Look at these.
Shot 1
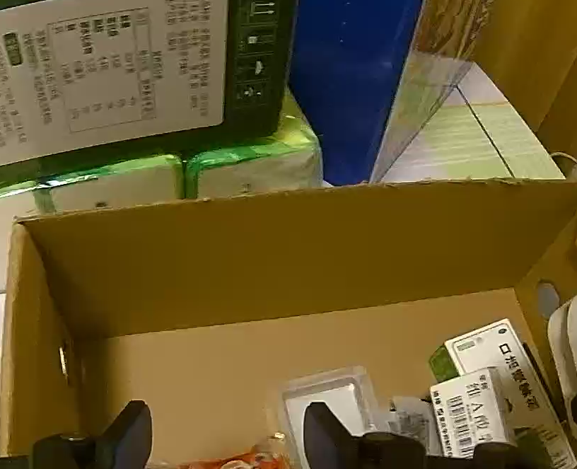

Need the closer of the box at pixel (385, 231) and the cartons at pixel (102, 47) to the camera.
cartons
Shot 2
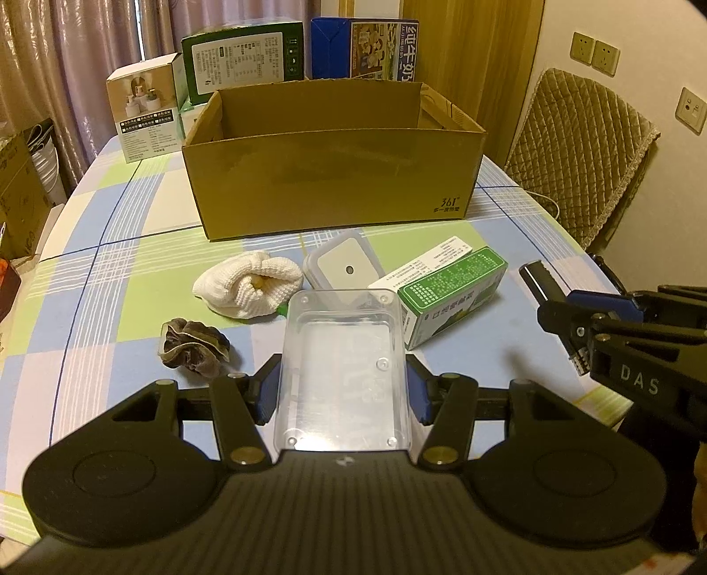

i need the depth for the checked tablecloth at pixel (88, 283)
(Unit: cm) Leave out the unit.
31.7
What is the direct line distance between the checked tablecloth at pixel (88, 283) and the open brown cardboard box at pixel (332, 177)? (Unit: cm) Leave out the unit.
32.6
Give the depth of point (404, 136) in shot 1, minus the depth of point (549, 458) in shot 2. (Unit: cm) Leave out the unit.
38.3
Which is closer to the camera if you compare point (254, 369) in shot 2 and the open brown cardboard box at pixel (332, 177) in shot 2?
point (254, 369) in shot 2
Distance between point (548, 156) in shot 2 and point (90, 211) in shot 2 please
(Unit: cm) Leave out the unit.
112.0
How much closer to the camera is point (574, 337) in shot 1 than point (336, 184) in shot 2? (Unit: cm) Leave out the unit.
18.4
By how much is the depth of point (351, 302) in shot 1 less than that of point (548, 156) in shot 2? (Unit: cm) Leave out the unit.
45.1
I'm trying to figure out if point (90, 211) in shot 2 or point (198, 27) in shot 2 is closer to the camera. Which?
point (90, 211) in shot 2
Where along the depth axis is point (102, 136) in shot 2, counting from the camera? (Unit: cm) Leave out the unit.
115.2
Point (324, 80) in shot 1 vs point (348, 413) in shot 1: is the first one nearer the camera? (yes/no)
no
